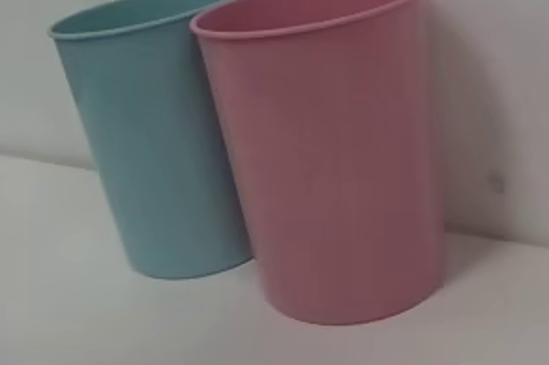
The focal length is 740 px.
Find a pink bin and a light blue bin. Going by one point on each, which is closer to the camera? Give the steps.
Pink bin: pixel (326, 116), depth ≈ 46.6 cm
Light blue bin: pixel (139, 88), depth ≈ 55.9 cm
Compare the depths: 46.6 < 55.9
Closer: pink bin
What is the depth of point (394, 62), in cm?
46.4
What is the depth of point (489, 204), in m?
0.604
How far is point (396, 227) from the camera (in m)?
0.508
